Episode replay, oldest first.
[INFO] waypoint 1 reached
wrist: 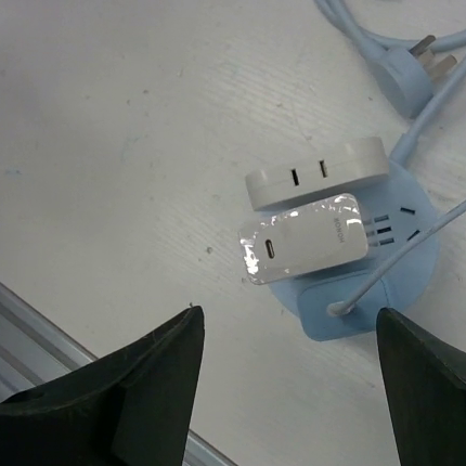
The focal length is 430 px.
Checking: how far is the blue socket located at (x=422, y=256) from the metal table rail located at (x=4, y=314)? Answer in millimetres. 317 millimeters.
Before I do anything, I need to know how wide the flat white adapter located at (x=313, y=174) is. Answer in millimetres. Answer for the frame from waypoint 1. 16 millimeters.
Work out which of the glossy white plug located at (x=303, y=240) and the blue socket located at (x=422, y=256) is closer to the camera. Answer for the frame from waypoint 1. The glossy white plug.
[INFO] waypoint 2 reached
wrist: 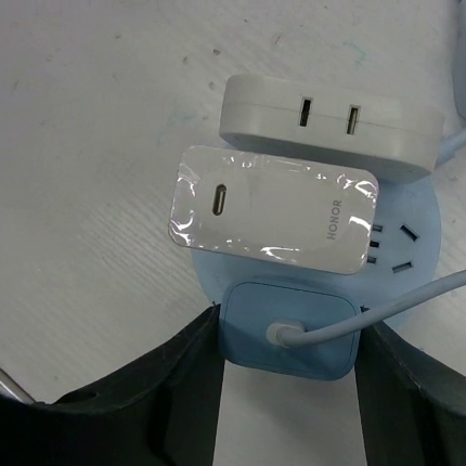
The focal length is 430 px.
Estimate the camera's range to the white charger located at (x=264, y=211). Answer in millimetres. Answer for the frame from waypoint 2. 114 millimeters.
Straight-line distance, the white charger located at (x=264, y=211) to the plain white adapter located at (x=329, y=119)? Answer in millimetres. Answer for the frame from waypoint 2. 30 millimeters.
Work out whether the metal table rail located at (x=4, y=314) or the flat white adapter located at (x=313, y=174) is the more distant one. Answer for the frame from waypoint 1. The metal table rail.
